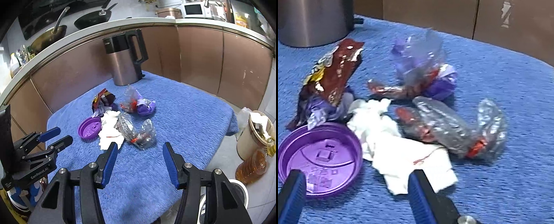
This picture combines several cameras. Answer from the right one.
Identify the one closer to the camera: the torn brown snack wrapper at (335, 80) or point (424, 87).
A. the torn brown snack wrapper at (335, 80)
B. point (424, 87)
A
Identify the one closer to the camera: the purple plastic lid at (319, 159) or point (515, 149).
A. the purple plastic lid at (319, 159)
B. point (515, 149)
A
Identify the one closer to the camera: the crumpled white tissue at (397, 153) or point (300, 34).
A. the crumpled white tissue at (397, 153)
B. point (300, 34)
A
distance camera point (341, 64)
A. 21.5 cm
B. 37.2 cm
A
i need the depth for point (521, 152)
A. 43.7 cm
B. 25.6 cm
B
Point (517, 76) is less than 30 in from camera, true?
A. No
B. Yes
B
